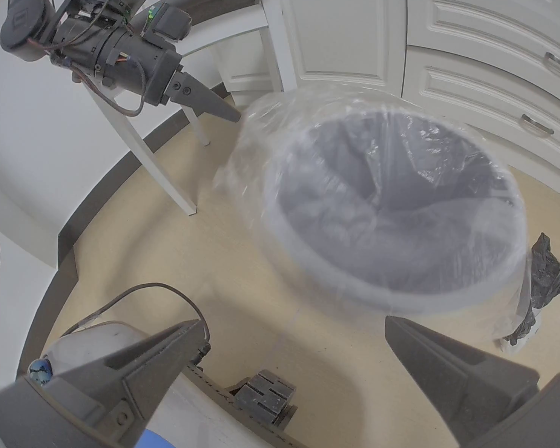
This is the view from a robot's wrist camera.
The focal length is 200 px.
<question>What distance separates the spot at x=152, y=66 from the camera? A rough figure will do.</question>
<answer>13 cm</answer>
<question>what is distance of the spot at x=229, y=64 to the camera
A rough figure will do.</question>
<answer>71 cm</answer>
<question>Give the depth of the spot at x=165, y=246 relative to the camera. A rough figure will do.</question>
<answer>49 cm</answer>
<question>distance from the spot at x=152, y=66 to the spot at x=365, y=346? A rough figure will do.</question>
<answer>44 cm</answer>
